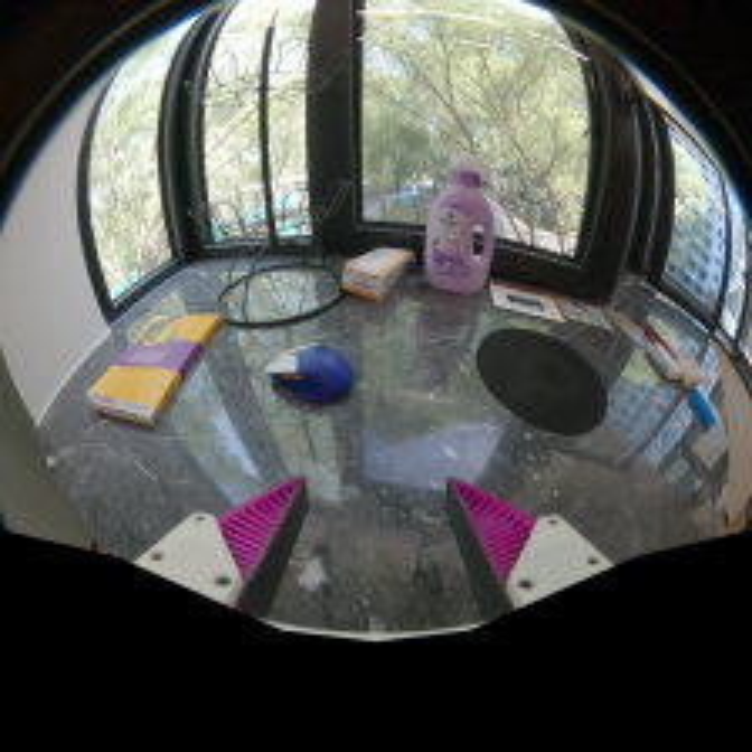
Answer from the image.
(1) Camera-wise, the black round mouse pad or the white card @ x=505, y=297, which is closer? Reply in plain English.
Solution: That's the black round mouse pad.
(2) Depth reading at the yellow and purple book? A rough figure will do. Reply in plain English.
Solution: Roughly 318 millimetres from the viewpoint.
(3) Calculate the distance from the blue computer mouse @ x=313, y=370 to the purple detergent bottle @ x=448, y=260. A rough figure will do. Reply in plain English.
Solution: About 337 millimetres.
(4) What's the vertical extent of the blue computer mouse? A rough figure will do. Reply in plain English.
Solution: Its top is 38 millimetres up.
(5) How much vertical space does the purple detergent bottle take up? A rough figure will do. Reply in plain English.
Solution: It's 248 millimetres tall.
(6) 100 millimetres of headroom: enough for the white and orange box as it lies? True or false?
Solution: true
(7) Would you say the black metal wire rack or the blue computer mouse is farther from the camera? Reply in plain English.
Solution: The black metal wire rack, it's more distant.
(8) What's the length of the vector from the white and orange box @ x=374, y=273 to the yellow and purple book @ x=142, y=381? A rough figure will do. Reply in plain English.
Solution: 405 millimetres
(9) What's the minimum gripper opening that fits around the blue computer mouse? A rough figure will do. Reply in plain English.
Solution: Just about 57 millimetres.
